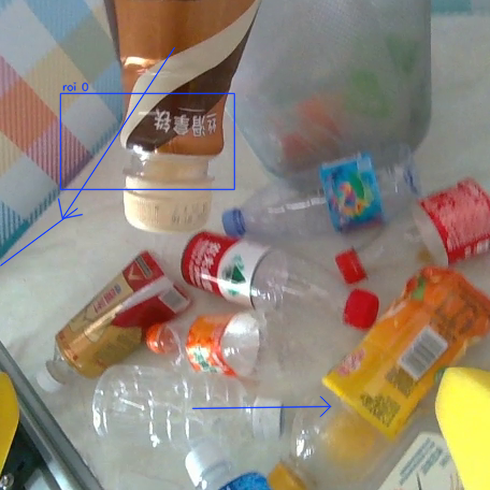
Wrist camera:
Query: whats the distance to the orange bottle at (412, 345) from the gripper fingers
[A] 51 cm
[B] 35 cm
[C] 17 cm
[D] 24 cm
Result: D
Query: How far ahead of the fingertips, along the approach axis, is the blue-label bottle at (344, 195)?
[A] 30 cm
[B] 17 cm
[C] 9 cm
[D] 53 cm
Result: A
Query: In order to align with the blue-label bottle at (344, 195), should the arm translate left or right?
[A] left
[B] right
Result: B
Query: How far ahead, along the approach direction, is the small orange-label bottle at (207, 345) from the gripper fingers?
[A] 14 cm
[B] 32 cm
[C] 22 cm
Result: C
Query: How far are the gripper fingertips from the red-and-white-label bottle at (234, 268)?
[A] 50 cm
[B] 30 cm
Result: B
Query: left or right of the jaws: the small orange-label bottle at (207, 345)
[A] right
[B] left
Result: B
